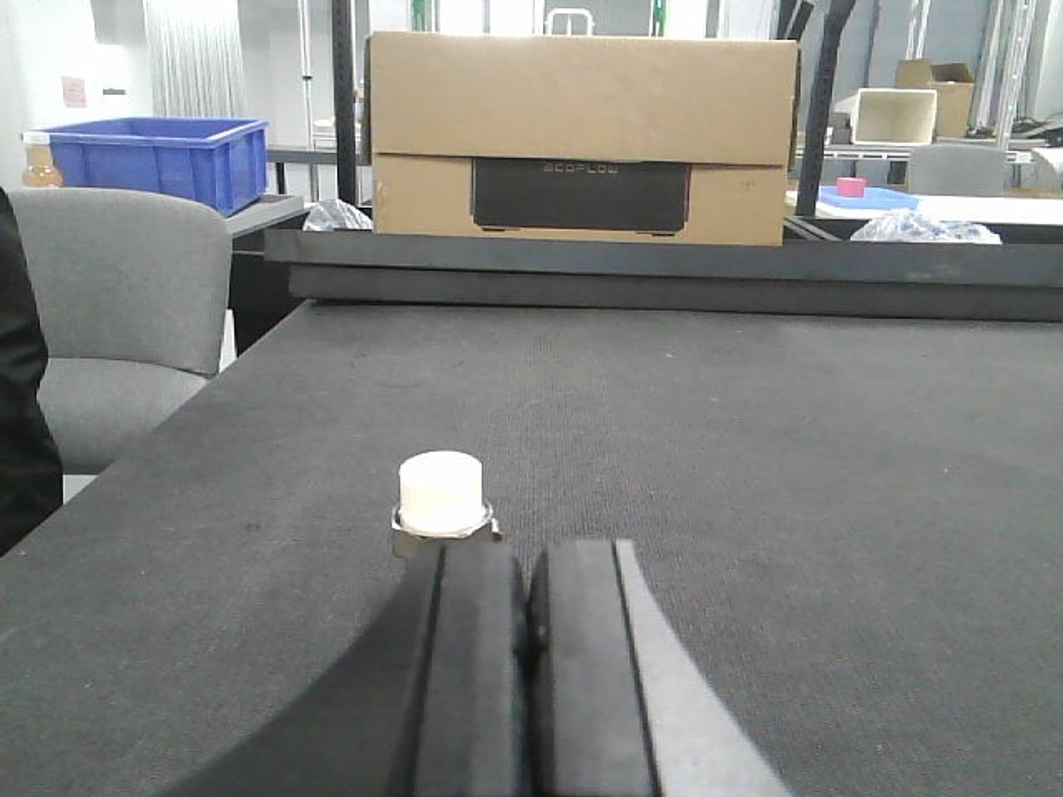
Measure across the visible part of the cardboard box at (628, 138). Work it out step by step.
Actual span ≈ 44.3 cm
Endpoints: (373, 132), (790, 143)
Apparent span = √((790 − 373)² + (143 − 132)²) = 417 px
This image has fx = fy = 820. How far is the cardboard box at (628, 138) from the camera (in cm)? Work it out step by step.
Distance from the camera = focal length × actual span ÷ apparent span = 820 × 44.3 ÷ 417 = 87.1 cm
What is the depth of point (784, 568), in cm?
41.9
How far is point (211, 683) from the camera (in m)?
0.33
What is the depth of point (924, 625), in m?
0.38
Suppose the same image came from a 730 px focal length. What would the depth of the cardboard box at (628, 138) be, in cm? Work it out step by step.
Distance from the camera = focal length × actual span ÷ apparent span = 730 × 44.3 ÷ 417 = 77.6 cm
